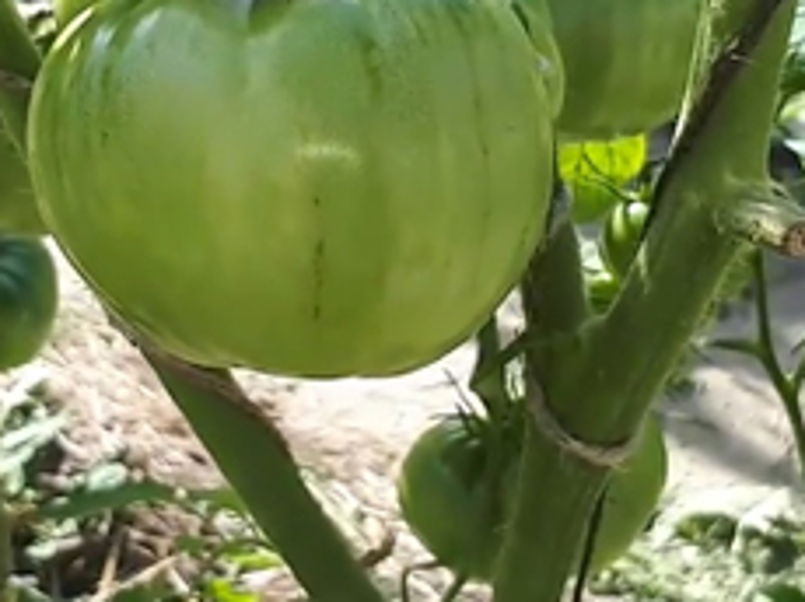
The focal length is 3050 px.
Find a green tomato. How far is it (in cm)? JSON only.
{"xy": [302, 162], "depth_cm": 63.4}
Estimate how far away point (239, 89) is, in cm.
63.4
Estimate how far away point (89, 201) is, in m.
0.65
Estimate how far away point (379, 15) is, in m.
0.64
